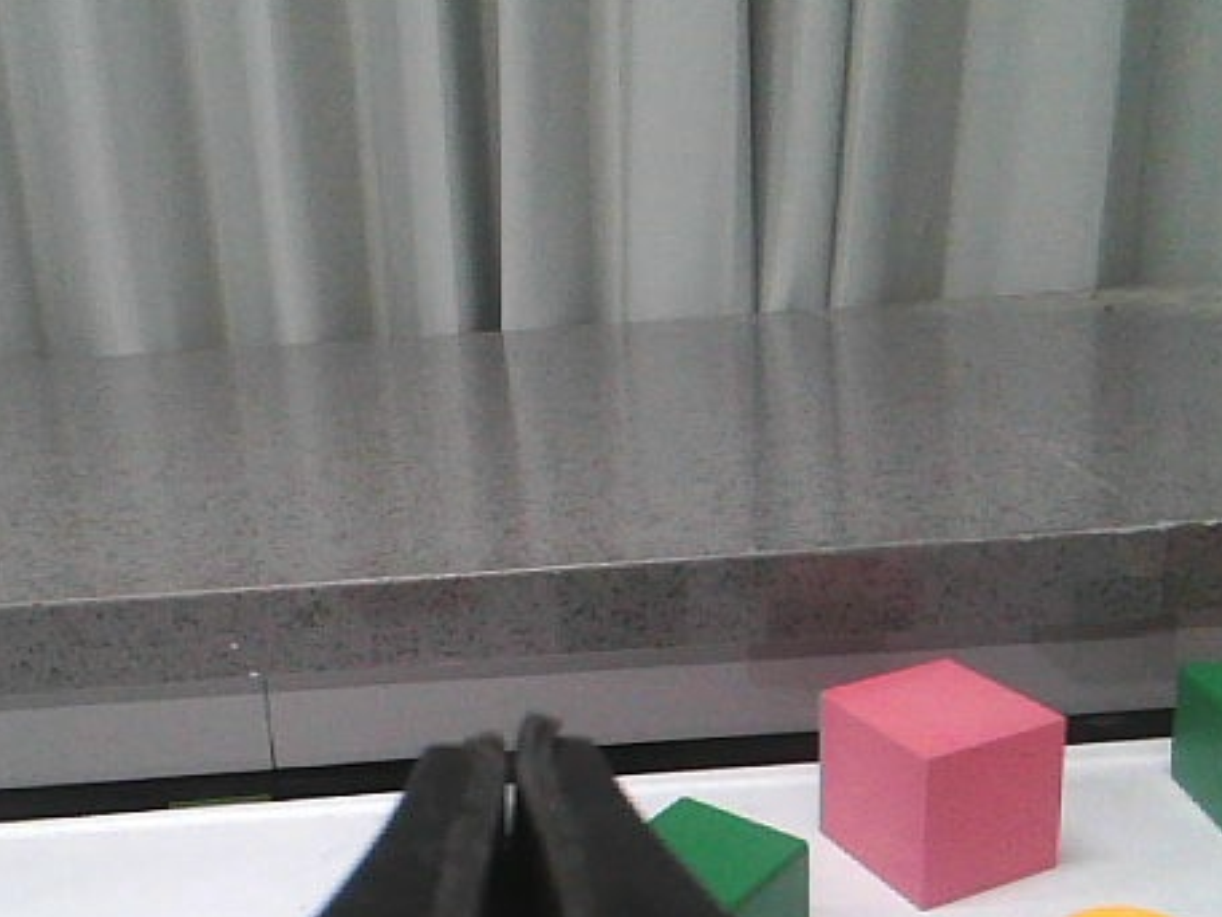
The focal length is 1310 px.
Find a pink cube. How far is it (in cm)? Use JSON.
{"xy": [941, 762], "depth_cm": 44.8}
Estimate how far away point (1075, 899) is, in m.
0.463
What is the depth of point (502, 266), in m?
1.165
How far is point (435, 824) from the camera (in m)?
0.103
